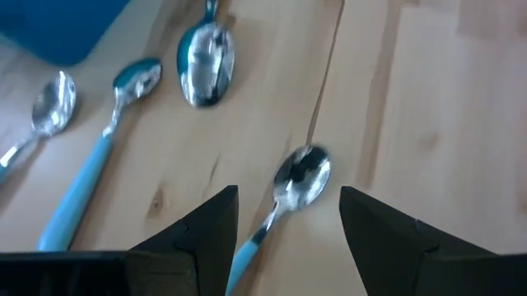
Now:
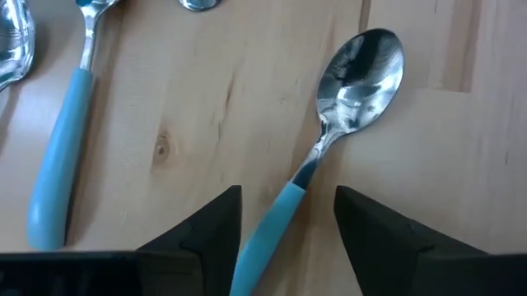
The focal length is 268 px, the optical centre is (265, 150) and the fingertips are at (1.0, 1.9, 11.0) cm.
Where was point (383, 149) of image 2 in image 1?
[313, 224]
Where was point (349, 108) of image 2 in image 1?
[293, 194]
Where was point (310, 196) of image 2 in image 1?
[262, 252]
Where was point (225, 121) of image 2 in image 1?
[208, 187]
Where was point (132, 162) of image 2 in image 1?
[131, 210]
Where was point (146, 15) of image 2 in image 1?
[162, 105]
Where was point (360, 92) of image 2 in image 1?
[301, 184]
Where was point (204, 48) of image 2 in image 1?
[199, 135]
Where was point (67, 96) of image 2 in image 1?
[90, 155]
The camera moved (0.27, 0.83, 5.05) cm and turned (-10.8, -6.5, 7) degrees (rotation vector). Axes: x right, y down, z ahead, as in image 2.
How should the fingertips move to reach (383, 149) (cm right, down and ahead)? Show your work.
In image 1: (313, 224)
Lens distortion: small
Without the rotation = (313, 224) rotated by (10.8, 6.5, -7) degrees = (349, 165)
Parallax in x = 349 - 383 = -34 px
Pixels from centre = 349 - 265 = 84 px
Depth = (focal length * move right - pixels from centre * move ahead) / parallax = (268 * 0.27 - 84 * 5.05) / (-34) = (72.36 - 424.2) / (-34) = -351.84 / (-34) = 10.3 cm
Right of the camera = (x - centre x) * depth / focal length = (383 - 265) * 10.3 / 268 = 4.5 cm
Down from the camera = (y - centre y) * depth / focal length = (149 - 150) * 10.3 / 268 = 0.0 cm
Offset = (right, down, depth) - fingertips = (4.5, 0.0, 10.3) - (1.0, 1.9, 11.0) = (3.5, -1.9, -0.7) cm
Between the fingers? no
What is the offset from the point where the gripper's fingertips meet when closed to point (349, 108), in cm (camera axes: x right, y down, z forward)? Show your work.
In image 1: (293, 194)
Lens distortion: small
Without the rotation = (293, 194) rotated by (10.8, 6.5, -7) degrees = (326, 138)
Parallax in y = 138 - 108 = 30 px
Pixels from centre = 138 - 150 = -12 px
Depth = (focal length * move down - pixels from centre * move ahead) / parallax = (268 * 0.83 - (-12) * 5.05) / 30 = (222.44 - (-60.6)) / 30 = 283.04 / 30 = 9.4 cm
Right of the camera = (x - centre x) * depth / focal length = (349 - 265) * 9.4 / 268 = 2.9 cm
Down from the camera = (y - centre y) * depth / focal length = (108 - 150) * 9.4 / 268 = -1.5 cm
Offset = (right, down, depth) - fingertips = (2.9, -1.5, 9.4) - (1.0, 1.9, 11.0) = (1.9, -3.4, -1.6) cm
Between the fingers? no
